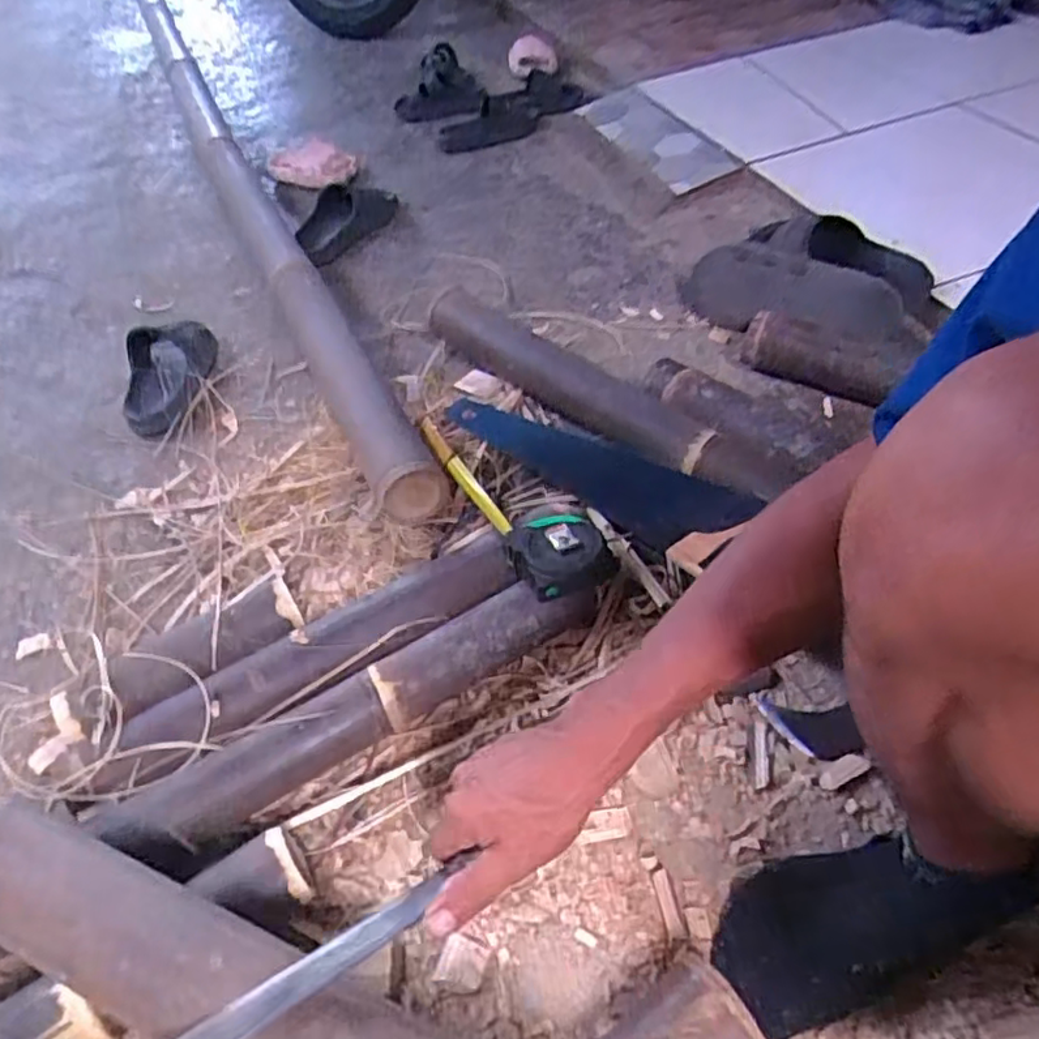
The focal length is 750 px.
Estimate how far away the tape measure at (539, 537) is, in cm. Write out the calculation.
Opposite edges: (427, 417), (550, 599)
Physical span ≈ 22.4 cm
Apparent span = √((550 - 427)² + (599 - 417)²) = 220 px
Distance = focal length × physical span / apparent span = 750 × 22.4 / 220 = 76.4 cm
